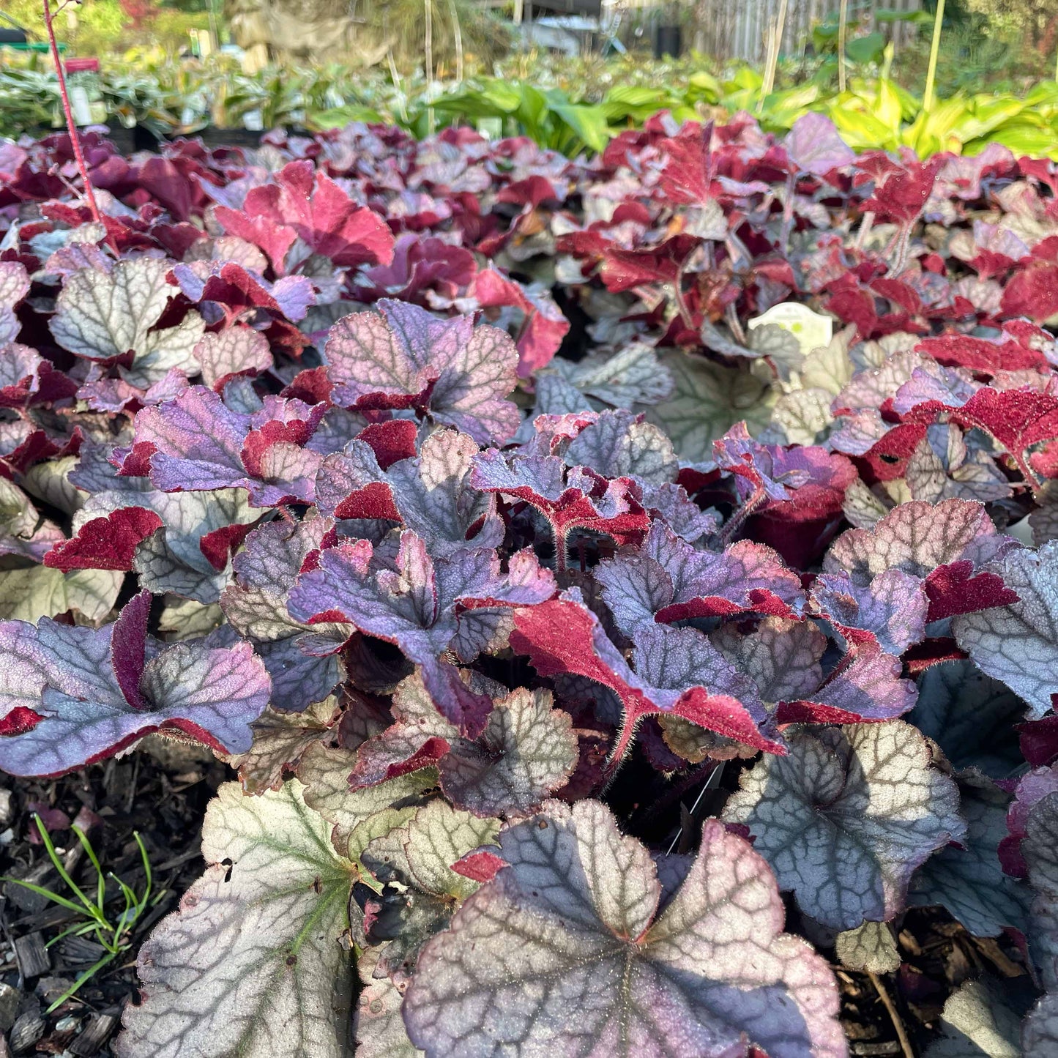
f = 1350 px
**Question:** How much does the purple heuchera leaf located at (655,659) measure along its longest side (inches)? A rough figure will do. Write numbers in words.
**Answer:** four inches

**Question:** For a two-finger grasp, how wide is the silver heuchera leaf located at (848,818) (inches)? A rough figure will do. Write numbers in words.
**Answer:** three inches

**Question:** What's the distance between the purple heuchera leaf located at (655,659) and the white plant tag located at (798,323) (inches)? A rough figure will do. Write numbers in words.
**Answer:** sixteen inches

